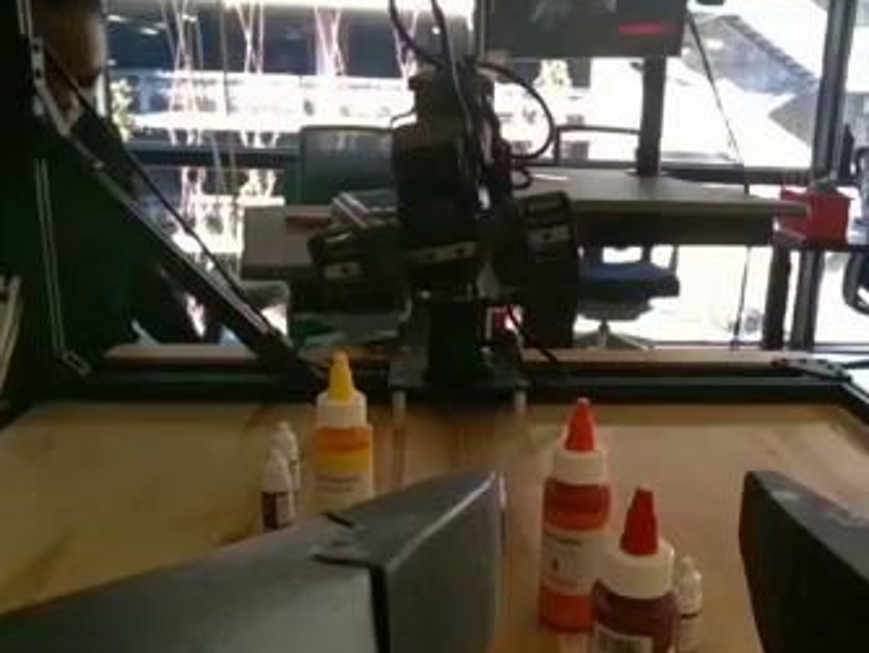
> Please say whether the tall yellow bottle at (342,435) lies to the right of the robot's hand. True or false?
False.
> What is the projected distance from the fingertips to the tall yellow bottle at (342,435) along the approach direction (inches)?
Roughly 13 in.
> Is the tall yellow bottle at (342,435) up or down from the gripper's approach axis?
Down.
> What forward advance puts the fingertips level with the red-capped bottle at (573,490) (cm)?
Roughly 27 cm.
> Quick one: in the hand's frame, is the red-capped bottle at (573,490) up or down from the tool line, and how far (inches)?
Down: 6 in.
